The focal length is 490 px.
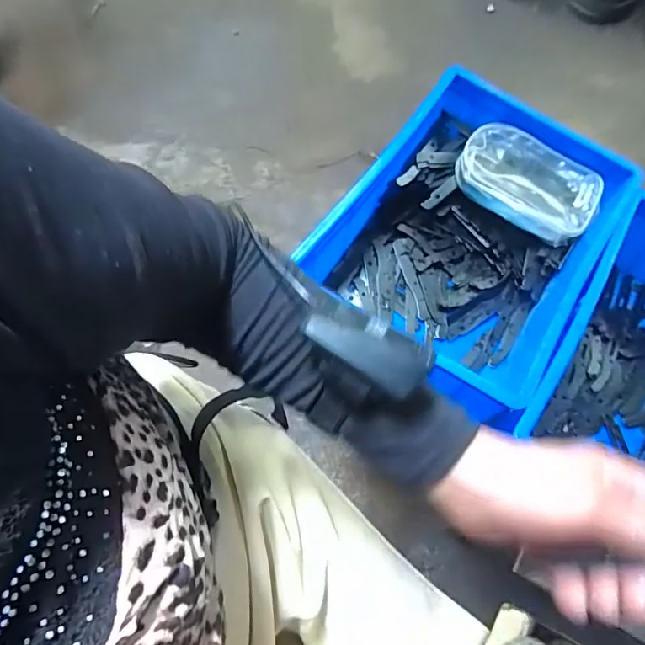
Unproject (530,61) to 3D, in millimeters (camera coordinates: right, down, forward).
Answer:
(788, -992, 1844)

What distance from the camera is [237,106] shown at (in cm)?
164.2

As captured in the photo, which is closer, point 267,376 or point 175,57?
point 267,376

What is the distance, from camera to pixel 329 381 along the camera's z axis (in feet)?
0.931

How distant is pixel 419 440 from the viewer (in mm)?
281

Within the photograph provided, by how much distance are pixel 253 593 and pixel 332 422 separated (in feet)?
0.704

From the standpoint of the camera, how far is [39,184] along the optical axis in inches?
6.33

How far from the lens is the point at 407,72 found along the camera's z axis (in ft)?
5.290

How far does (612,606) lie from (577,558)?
2.9 centimetres

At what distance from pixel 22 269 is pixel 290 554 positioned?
0.360 metres

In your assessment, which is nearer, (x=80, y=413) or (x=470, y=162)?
(x=80, y=413)

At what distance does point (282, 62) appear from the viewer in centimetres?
163.2

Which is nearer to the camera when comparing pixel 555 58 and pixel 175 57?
pixel 175 57

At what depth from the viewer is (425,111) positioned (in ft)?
2.143

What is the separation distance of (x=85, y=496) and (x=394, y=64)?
2.041 metres

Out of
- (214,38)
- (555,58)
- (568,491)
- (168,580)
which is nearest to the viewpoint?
(168,580)

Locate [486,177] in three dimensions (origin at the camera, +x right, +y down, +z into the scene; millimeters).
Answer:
(225, -199, 667)

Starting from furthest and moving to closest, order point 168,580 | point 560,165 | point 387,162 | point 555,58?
point 555,58
point 560,165
point 387,162
point 168,580

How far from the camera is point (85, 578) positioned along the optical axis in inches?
7.11

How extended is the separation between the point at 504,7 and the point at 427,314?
1.722m

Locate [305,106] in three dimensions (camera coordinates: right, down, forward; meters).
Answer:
(-0.058, -0.725, 1.630)

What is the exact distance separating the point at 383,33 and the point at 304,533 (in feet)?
6.352

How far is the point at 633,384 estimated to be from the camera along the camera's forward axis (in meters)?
0.657
